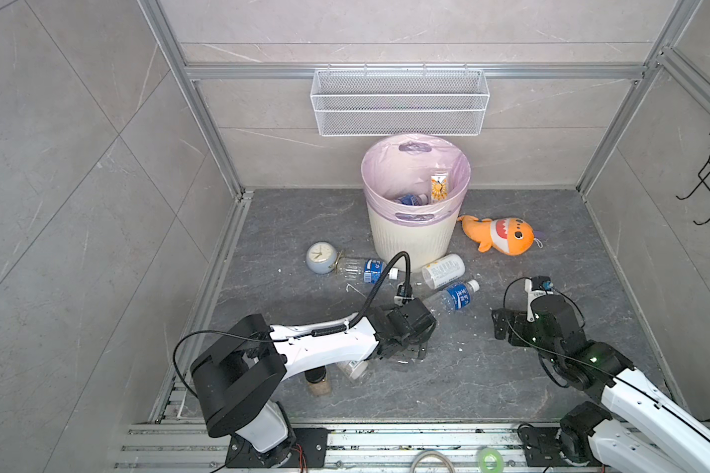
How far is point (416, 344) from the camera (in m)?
0.768
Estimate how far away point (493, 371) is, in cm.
85.8
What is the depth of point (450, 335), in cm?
90.9
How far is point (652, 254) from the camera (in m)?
0.982
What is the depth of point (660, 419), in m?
0.491
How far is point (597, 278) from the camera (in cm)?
101.9
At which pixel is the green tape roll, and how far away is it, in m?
(481, 455), 0.744 m
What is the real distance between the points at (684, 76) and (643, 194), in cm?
31.0
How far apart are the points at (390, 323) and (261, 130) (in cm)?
75.0
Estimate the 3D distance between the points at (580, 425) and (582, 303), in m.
0.381
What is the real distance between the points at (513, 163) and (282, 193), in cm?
77.5
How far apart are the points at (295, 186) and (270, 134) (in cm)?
22.3
